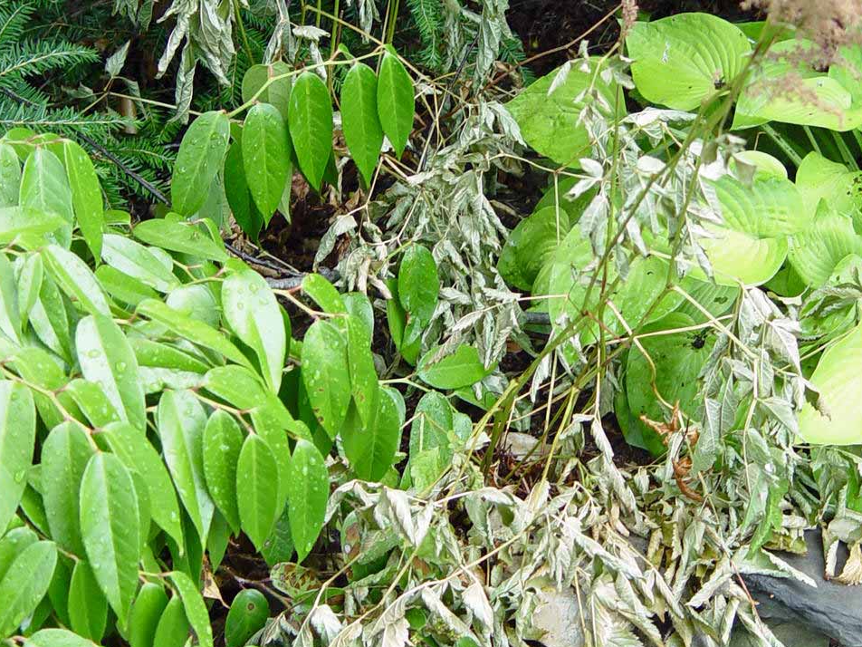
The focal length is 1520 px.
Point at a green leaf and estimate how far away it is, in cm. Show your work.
Position in the image: (111, 529)
Endpoints: (103, 453), (120, 621)
Apparent size = sqrt((120 - 103)^2 + (621 - 453)^2) = 169 px
Actual size ≈ 11.4 cm
Distance from the camera = focal length * actual size / apparent size = 1520 * 11.4 / 169 = 102.5 cm
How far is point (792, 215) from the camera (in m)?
1.479
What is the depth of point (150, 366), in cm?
110.1
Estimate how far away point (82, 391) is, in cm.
103.9
